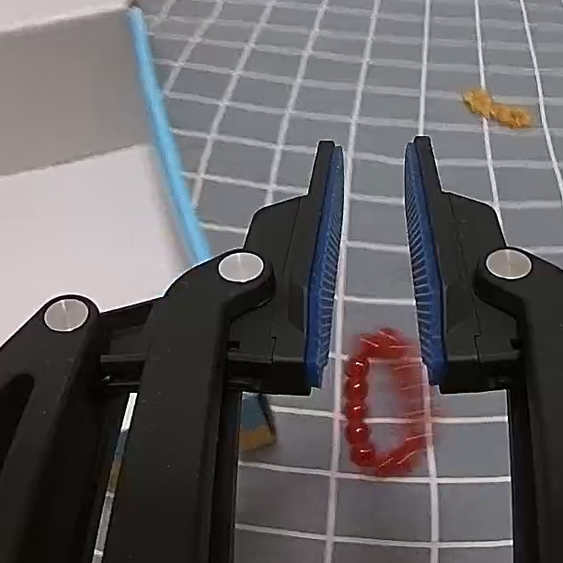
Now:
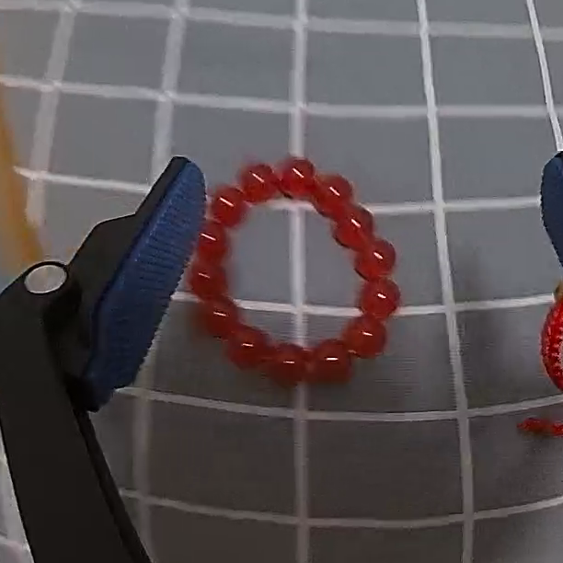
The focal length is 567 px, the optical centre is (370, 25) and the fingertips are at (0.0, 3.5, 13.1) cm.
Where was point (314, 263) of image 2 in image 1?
[411, 395]
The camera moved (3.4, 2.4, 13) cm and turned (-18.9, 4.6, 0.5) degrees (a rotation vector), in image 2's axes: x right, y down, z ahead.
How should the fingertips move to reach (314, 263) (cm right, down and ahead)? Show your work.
Same point in image 1: (411, 395)
Lens distortion: too large to triangulate
Depth ~ 17.3 cm
Right of the camera ~ -1.9 cm
Down from the camera ~ 7.8 cm
Offset = (right, down, depth) - fingertips = (-1.9, 7.8, 17.3) - (0.0, 3.5, 13.1) = (-1.9, 4.3, 4.2) cm
If I closed now, would that point be between the fingertips? no
